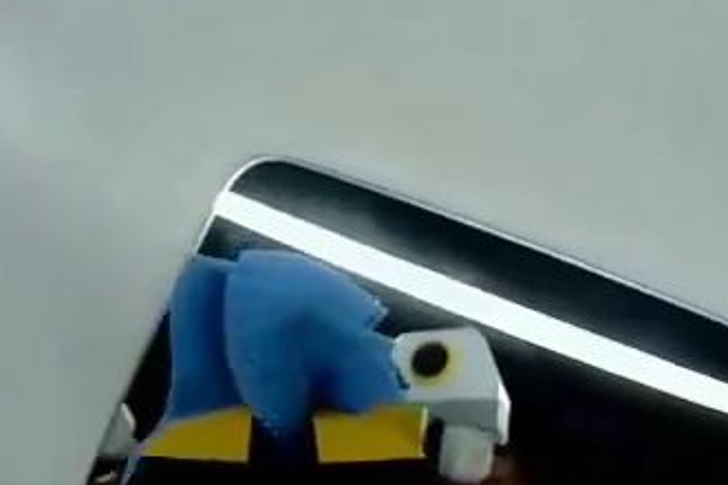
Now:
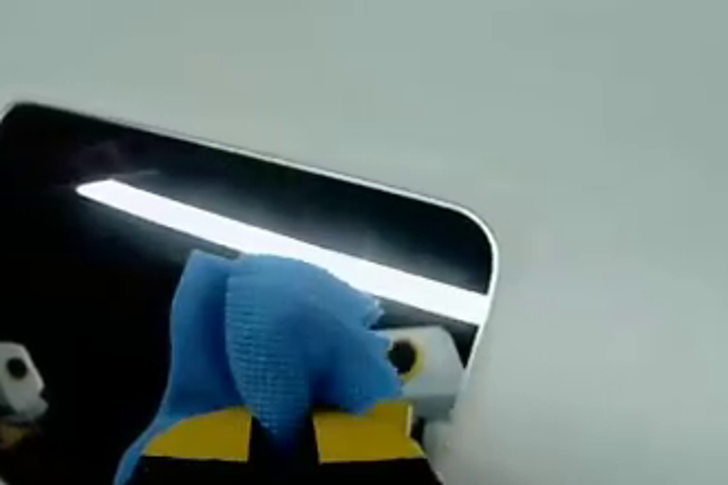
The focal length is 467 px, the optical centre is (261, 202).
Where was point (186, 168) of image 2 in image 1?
[575, 302]
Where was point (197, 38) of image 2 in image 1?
[546, 112]
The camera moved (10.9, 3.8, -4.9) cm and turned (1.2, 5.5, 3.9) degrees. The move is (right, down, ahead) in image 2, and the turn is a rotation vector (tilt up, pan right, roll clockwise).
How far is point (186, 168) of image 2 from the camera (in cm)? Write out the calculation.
Same point in image 1: (575, 302)
Lens distortion: too large to triangulate
Estimated depth ~ 16.7 cm
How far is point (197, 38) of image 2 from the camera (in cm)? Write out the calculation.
Same point in image 1: (546, 112)
Lens distortion: too large to triangulate
Estimated depth ~ 19.4 cm
